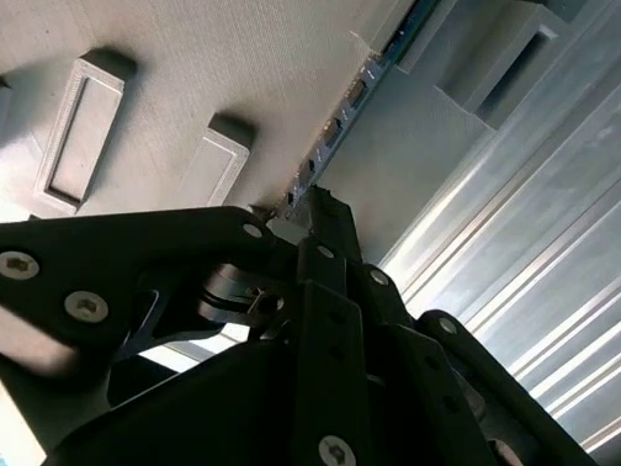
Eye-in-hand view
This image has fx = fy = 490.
Operator: Who is nearer to the camera, the point at x=367, y=106 or the point at x=376, y=286?
Robot: point at x=376, y=286
Operator: Estimate the real-world distance between the point at x=376, y=286 and the point at x=3, y=331. Answer in meters. Number only.
Robot: 0.085
Operator: Depth-wise, which is further back, the point at x=566, y=208 or the point at x=3, y=331?
Robot: point at x=566, y=208
